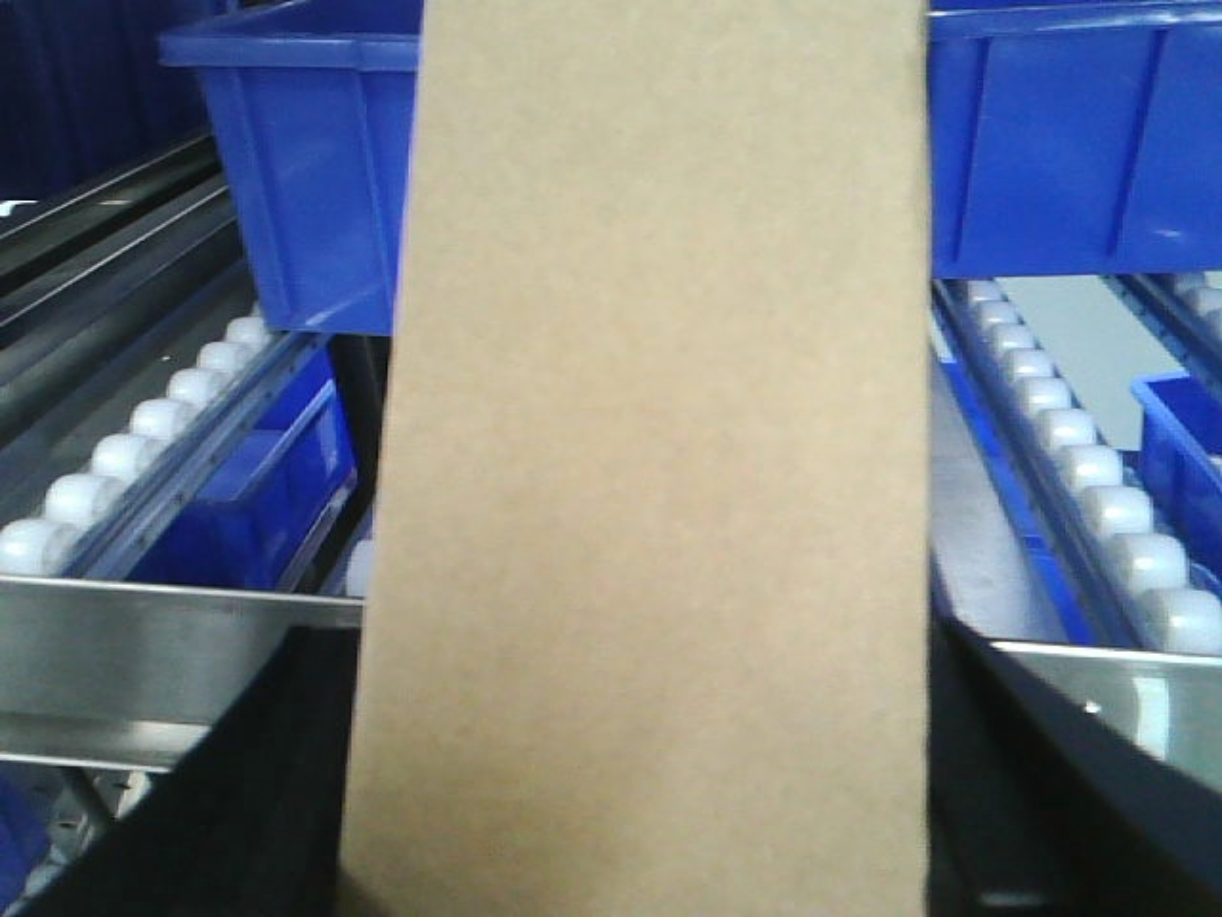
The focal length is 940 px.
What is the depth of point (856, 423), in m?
0.082
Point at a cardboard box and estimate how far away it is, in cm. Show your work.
Location: (650, 480)
Endpoints: (380, 457), (926, 459)
Span in the image = sqrt((926 - 380)**2 + (459 - 457)**2) = 546 px
Real span ~ 4.8 cm
Depth = focal length * real span / span in the image = 940 * 4.8 / 546 = 8.3 cm
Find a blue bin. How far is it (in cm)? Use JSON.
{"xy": [316, 172], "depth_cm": 53.5}
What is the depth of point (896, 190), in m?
0.086
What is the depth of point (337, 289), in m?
0.575
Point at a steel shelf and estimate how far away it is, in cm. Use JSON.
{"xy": [155, 619], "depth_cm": 34.6}
